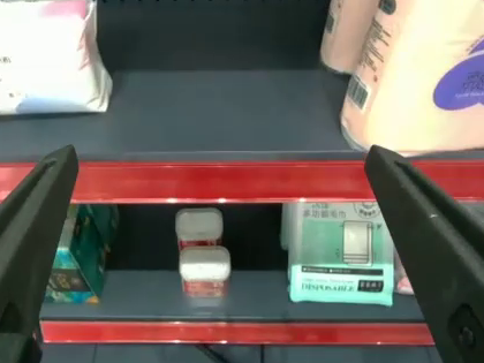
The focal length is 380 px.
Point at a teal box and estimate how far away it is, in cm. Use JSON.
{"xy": [76, 274], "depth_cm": 55.7}
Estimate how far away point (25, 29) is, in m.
0.306
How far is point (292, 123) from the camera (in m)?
0.356
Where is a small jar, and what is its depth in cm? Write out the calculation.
Location: (204, 259)
Opposite edges: (180, 271), (229, 271)
Size in the image = 229 − 180 = 49 px
Real size ≈ 7.8 cm
Depth = focal length × real size / size in the image = 380 × 7.8 / 49 = 60.5 cm
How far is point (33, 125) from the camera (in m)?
0.364
